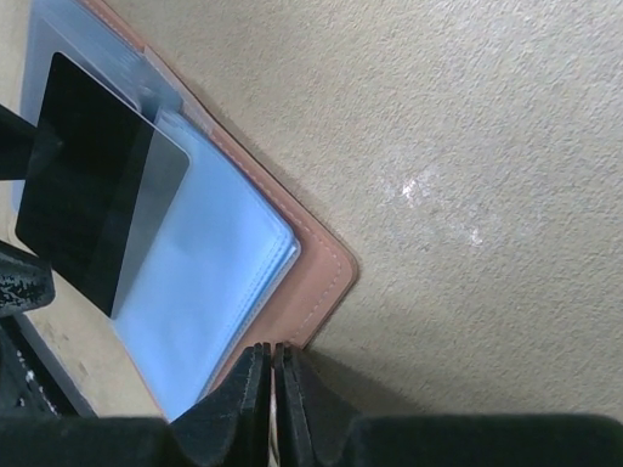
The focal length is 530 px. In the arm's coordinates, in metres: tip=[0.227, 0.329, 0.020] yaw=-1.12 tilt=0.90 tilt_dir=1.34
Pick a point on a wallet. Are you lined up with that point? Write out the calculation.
Wallet: pixel (318, 281)
Spot straight below the gripper: (300, 356)
Gap right in the image ≈ 0.008 m
Gap up in the image ≈ 0.026 m
Image right, in the arm's axes = (cos(yaw), sin(yaw)) = (cos(-1.12), sin(-1.12)) = (0.436, -0.900)
Image up, in the arm's axes = (-sin(yaw), cos(yaw)) = (0.900, 0.436)
Move = gap right × image right + gap up × image up = 0.008 × (0.436, -0.900) + 0.026 × (0.900, 0.436) = (0.027, 0.004) m
Target = tip + move = (0.227, 0.329) + (0.027, 0.004) = (0.254, 0.333) m
Distance to move = √(0.027² + 0.004²) = 0.027 m
Lined up (within 0.02 m)? 0.027 ≥ 0.02, so no
